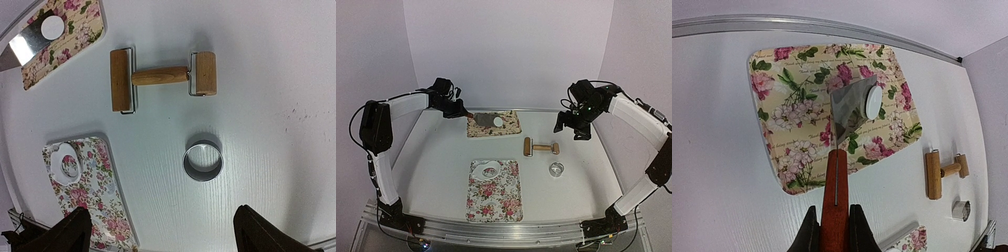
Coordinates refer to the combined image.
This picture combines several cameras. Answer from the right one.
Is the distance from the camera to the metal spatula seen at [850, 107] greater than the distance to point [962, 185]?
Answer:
nope
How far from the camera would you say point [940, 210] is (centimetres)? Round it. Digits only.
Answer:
36
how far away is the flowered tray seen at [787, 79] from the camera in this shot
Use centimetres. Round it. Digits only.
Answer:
26
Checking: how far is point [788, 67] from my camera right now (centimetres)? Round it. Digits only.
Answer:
26
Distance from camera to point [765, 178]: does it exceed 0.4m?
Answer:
nope
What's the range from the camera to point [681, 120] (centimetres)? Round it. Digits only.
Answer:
18
